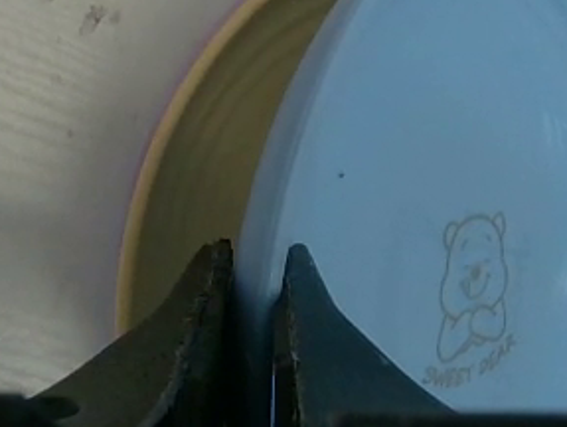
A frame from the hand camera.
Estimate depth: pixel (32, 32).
About 7 inches.
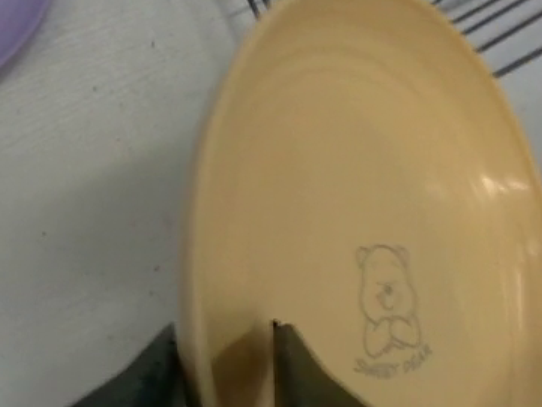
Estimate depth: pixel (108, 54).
About 14 inches.
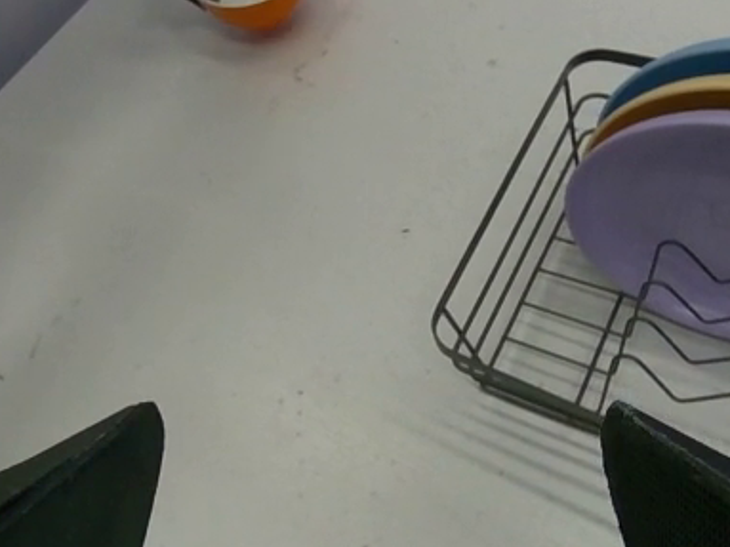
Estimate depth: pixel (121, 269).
About 25 inches.
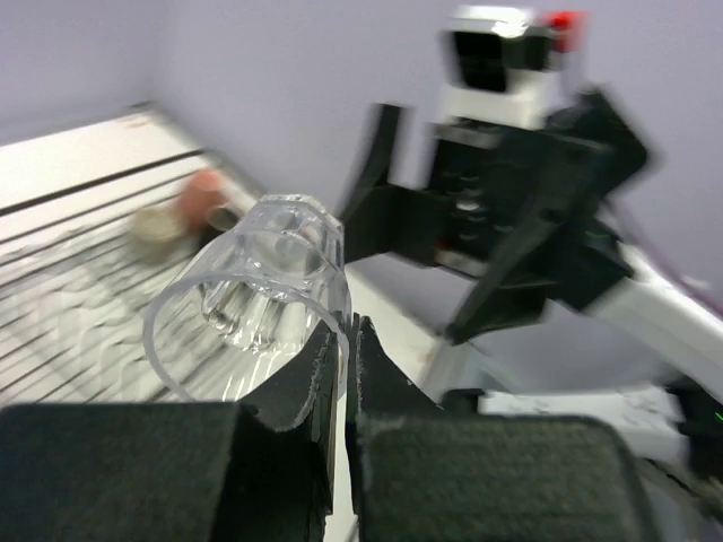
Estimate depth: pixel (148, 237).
About 23 inches.
